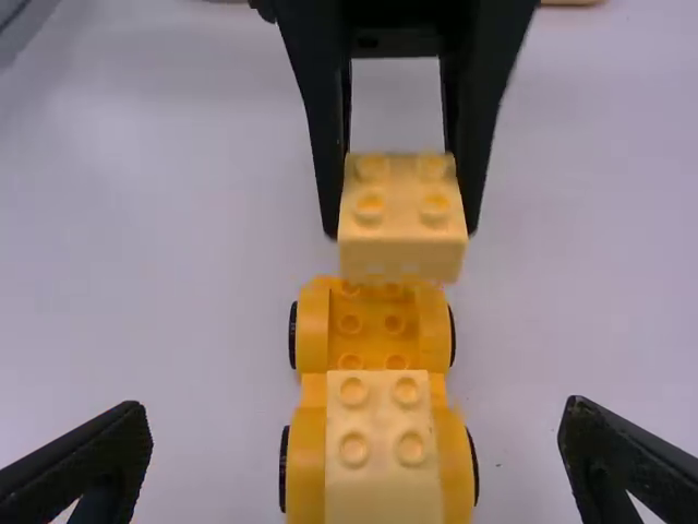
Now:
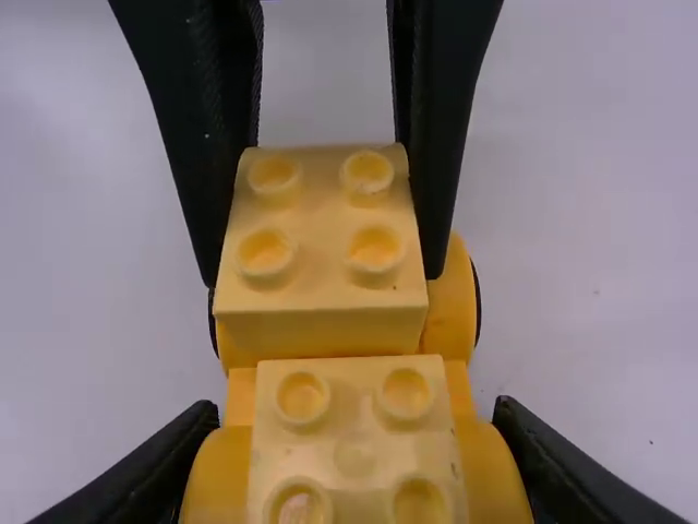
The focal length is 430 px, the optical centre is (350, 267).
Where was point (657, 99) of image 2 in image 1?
[600, 176]
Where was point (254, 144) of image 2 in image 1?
moved
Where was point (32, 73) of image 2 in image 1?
[125, 143]
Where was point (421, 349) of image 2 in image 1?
[416, 365]
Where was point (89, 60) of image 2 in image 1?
[167, 132]
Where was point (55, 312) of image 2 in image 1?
[168, 333]
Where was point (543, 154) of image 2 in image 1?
[511, 220]
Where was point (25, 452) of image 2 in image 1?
[163, 424]
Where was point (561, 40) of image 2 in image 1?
[533, 122]
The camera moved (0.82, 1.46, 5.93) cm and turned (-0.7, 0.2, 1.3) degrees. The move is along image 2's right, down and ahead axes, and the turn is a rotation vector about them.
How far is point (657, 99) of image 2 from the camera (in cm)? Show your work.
Match in image 1: (600, 176)
Lens distortion: small
Without the rotation = (600, 176) rotated by (0.7, -0.2, -1.3) degrees = (596, 165)
Parallax in y = 165 - 99 = 66 px
Pixels from centre = 165 - 267 = -102 px
Depth = (focal length * move down - pixels from centre * move ahead) / parallax = (430 * 1.46 - (-102) * 5.93) / 66 = (627.8 - (-604.86)) / 66 = 1232.66 / 66 = 18.7 cm
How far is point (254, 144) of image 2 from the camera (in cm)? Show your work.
Match in image 1: it moved, so can't triangulate
Depth by eye: about 10.2 cm
